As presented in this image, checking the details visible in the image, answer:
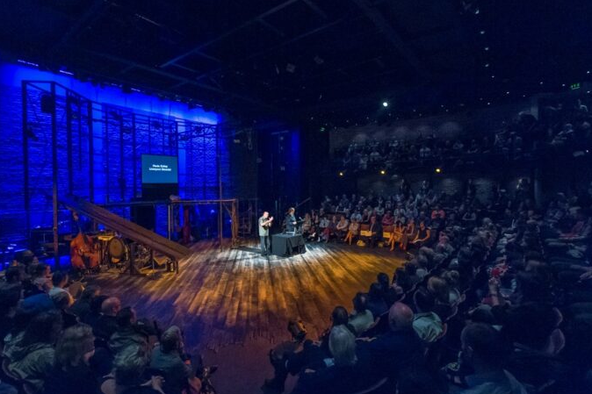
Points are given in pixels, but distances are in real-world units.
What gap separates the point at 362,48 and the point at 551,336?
356 inches

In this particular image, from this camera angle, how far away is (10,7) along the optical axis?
274 inches

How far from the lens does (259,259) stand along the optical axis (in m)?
9.73

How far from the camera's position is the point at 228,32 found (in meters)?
7.72

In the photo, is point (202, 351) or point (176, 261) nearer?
point (202, 351)

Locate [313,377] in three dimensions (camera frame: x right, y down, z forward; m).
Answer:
(0.13, 1.42, 2.24)

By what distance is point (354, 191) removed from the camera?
1624 cm

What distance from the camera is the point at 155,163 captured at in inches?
499

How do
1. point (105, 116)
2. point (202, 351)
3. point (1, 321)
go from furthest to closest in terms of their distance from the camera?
1. point (105, 116)
2. point (202, 351)
3. point (1, 321)

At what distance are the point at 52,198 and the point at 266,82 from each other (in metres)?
8.95

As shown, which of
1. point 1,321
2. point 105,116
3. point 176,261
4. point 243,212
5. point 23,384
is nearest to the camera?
point 23,384

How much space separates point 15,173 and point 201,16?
790 cm

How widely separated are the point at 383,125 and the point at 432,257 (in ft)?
38.5

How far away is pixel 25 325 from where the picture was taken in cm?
264

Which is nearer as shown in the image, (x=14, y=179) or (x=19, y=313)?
(x=19, y=313)

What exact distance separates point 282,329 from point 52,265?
890cm

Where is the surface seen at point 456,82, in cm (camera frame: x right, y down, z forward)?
(604, -431, 1078)

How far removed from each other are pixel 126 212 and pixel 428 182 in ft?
46.5

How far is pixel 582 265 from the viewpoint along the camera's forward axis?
17.1 feet

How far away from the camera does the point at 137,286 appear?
698 cm

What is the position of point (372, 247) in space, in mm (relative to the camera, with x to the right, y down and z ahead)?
(3105, 2020, 11554)

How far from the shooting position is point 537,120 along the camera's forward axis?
10939 mm

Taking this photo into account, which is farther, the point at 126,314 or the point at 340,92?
the point at 340,92
